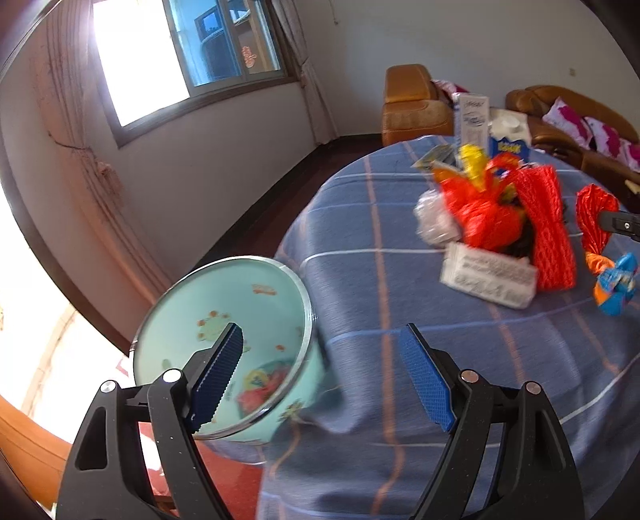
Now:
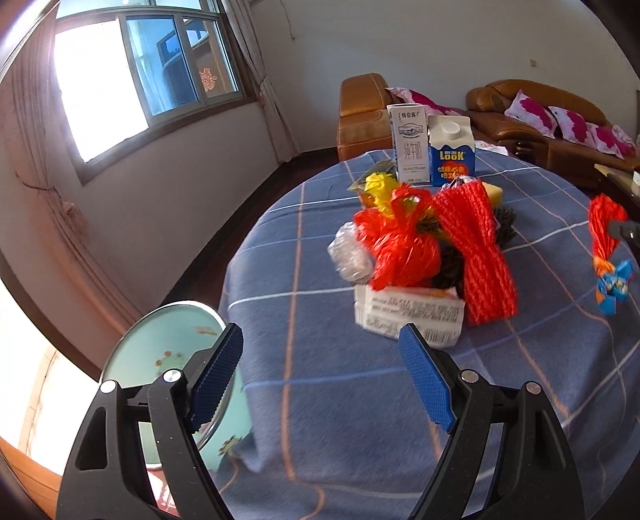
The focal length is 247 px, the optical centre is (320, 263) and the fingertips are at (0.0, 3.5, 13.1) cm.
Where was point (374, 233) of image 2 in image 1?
[462, 199]
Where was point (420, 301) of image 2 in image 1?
[504, 262]
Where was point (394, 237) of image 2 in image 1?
[483, 203]
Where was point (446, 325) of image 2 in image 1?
[522, 287]
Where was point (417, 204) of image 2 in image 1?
[505, 176]
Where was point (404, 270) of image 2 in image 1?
[492, 233]
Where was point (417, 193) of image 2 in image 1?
[509, 165]
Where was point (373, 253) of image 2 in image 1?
[459, 218]
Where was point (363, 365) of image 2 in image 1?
[457, 317]
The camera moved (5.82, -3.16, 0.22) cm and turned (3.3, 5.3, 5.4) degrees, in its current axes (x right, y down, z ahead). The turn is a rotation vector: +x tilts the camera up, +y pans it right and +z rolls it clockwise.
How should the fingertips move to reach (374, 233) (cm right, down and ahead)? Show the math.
Match in image 1: (462, 199)
Lens distortion: too large to triangulate
Depth: about 20.5 cm
Right of the camera: about 4.6 cm
Down from the camera: about -2.6 cm
From the fingertips = (right, down, depth) - fingertips = (4.6, -2.6, 20.5) - (0.0, 3.5, 13.1) = (4.6, -6.1, 7.4) cm
Is that point where the fingertips would close? no
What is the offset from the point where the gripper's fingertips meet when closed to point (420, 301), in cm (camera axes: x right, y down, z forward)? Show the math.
Match in image 1: (504, 262)
Lens distortion: too large to triangulate
Depth: about 16.5 cm
Right of the camera: about 7.1 cm
Down from the camera: about 2.7 cm
From the fingertips = (right, down, depth) - fingertips = (7.1, 2.7, 16.5) - (0.0, 3.5, 13.1) = (7.1, -0.8, 3.4) cm
Is that point where the fingertips would close? no
